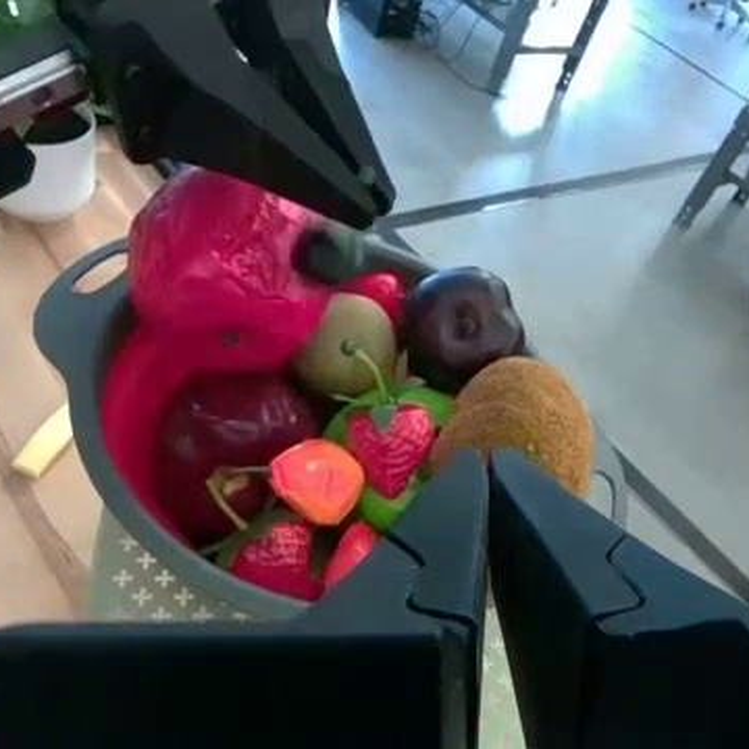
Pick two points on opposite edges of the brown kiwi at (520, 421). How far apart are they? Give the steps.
True size ≈ 5.1 cm
Edge pixels: (454, 410), (591, 433)
Size in the image = √((591 − 454)² + (433 − 410)²) = 139 px
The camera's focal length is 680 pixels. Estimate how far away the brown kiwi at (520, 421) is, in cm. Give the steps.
Distance = focal length × true size / size in the image = 680 × 5.1 / 139 = 24.9 cm
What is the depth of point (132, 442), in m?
0.255
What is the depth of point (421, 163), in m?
2.725
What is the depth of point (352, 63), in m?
3.204
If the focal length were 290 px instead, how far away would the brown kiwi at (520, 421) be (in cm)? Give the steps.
Distance = focal length × true size / size in the image = 290 × 5.1 / 139 = 10.6 cm
